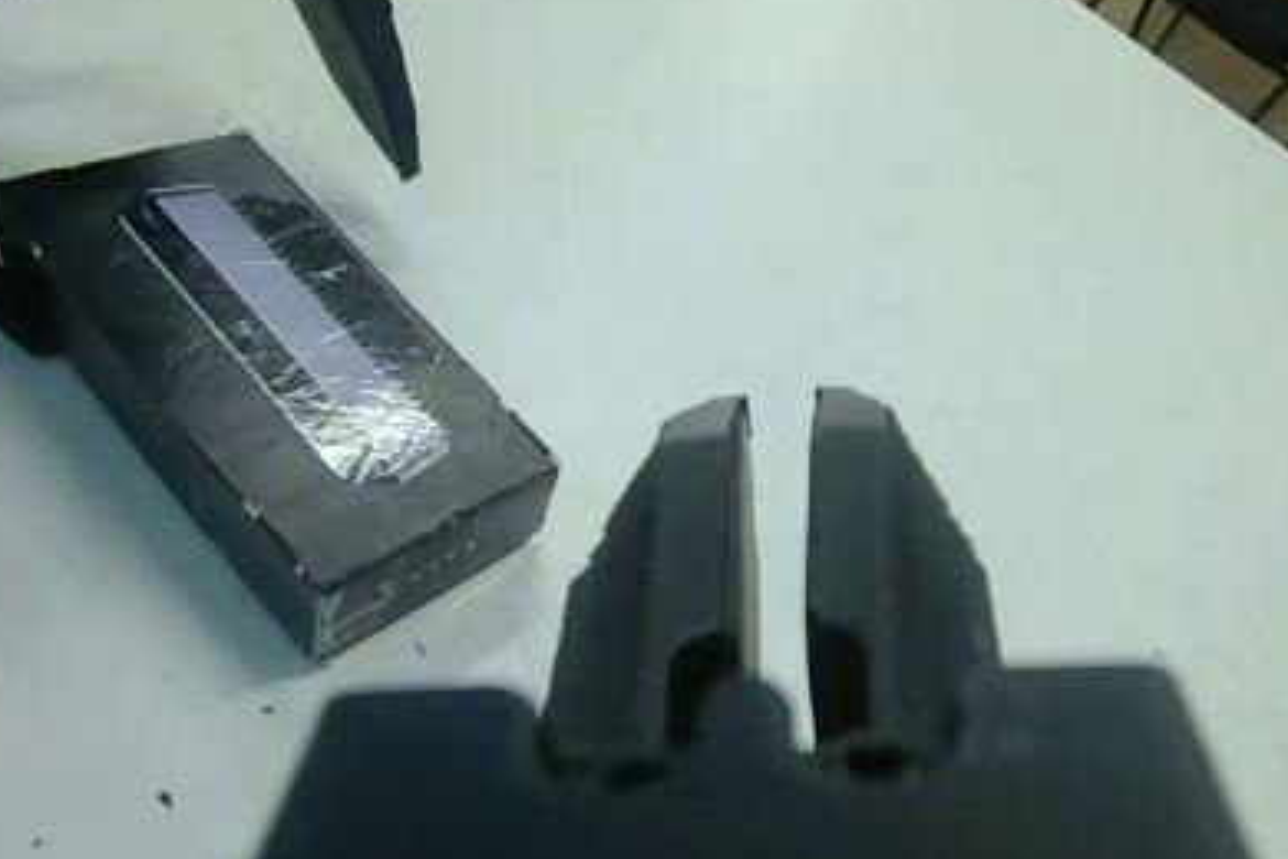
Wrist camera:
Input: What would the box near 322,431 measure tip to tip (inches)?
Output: 4.7
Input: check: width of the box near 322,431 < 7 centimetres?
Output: Yep.
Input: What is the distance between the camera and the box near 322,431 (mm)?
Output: 187
